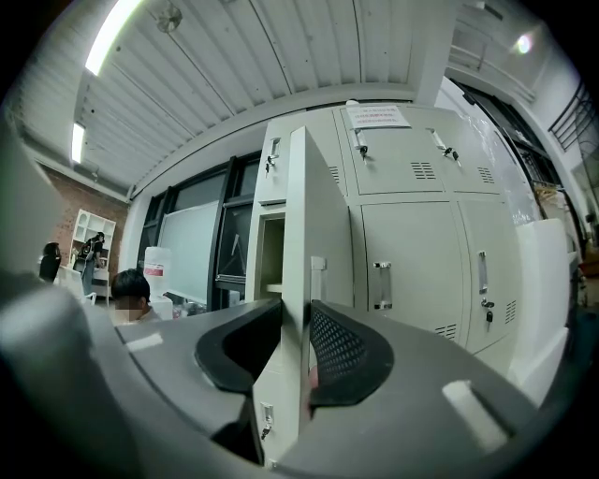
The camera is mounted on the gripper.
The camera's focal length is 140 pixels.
[request] Where in the image can you see a locker door?
[reply] (301,216)
[request] Which is farther away in this picture, pixel (361,257) or pixel (377,119)?
[reply] That's pixel (377,119).
